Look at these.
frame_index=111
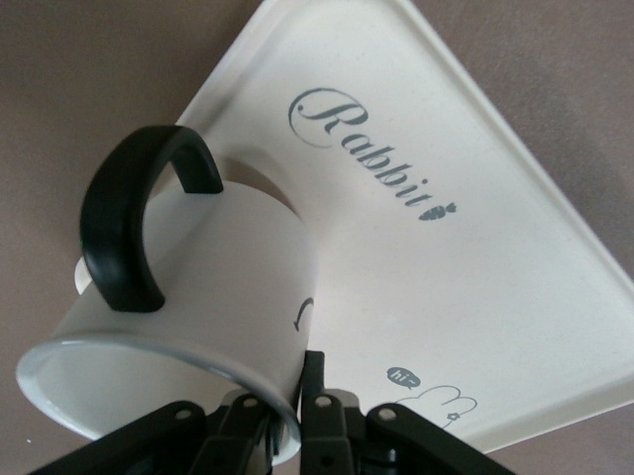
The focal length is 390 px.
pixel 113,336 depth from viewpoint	102 mm
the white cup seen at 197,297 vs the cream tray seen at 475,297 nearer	the white cup
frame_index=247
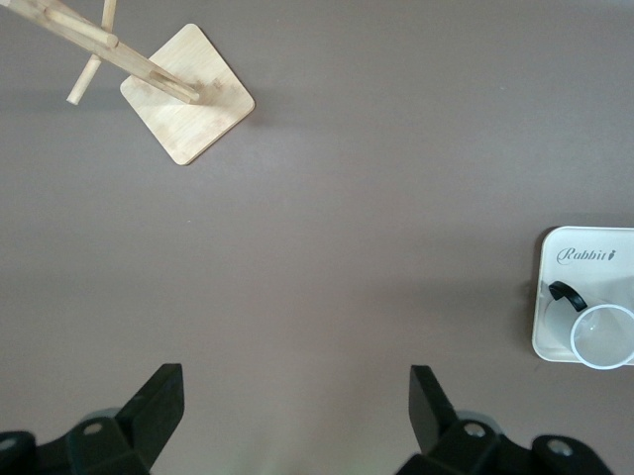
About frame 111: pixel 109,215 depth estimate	91 mm
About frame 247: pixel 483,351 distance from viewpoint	633 mm
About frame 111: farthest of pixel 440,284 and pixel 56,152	pixel 440,284
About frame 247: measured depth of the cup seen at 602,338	594 mm
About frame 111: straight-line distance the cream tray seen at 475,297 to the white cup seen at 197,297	156 mm
